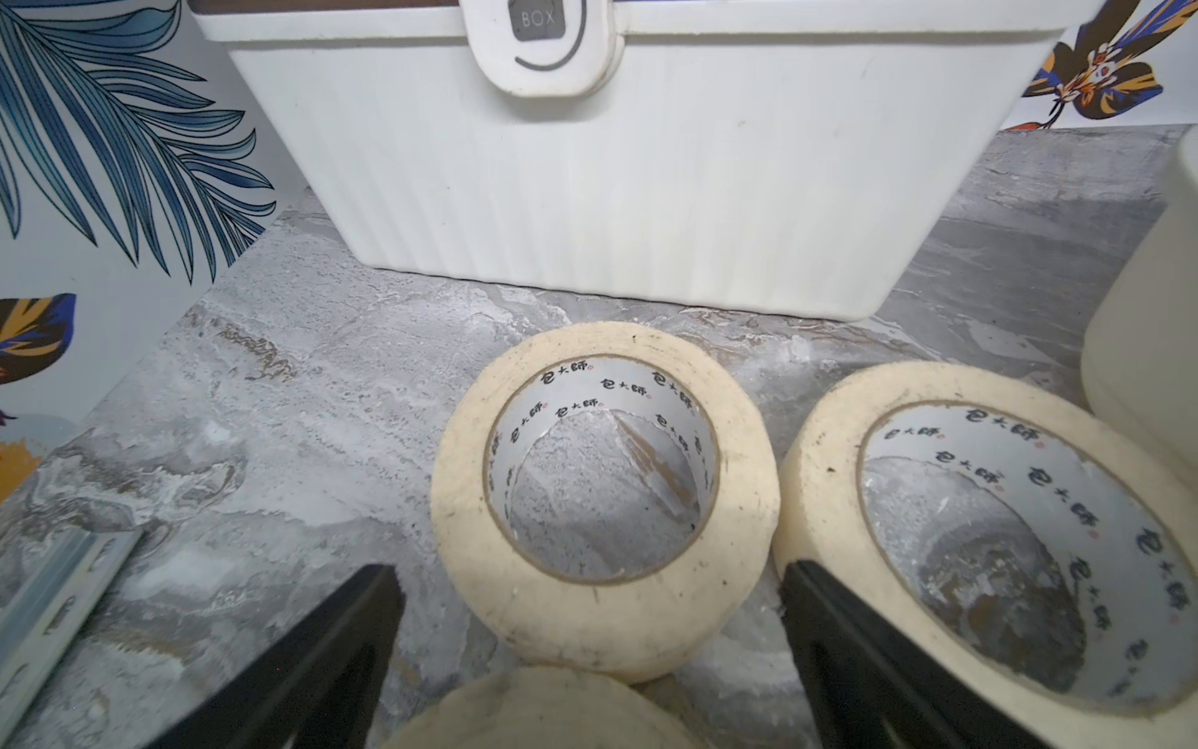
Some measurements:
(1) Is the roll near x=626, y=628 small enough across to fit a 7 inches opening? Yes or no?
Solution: Yes
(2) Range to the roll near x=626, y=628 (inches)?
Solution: Looks like 4.3 inches.
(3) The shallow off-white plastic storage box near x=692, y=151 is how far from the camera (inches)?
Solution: Close to 6.4 inches.
